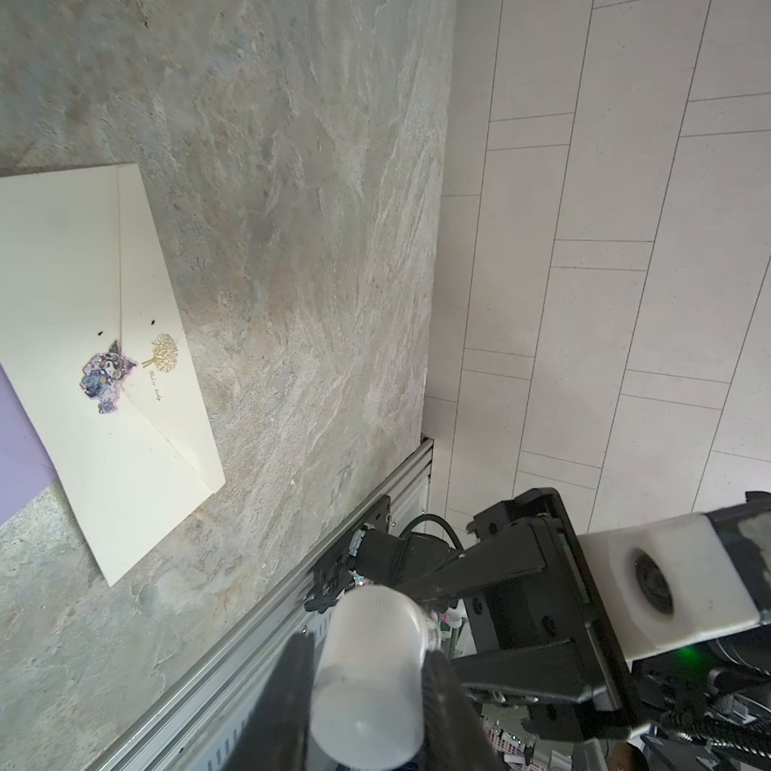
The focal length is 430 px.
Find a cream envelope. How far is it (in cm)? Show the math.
Location: (71, 319)
Edges: (9, 382), (174, 300)
Size in the image = sqrt((174 - 9)**2 + (382 - 300)**2) = 184 px
Actual size ~ 10.2 cm
Depth = focal length * actual size / size in the image = 430 * 10.2 / 184 = 23.8 cm
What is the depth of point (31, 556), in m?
0.24
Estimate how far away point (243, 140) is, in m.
0.32
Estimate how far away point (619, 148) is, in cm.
60.7
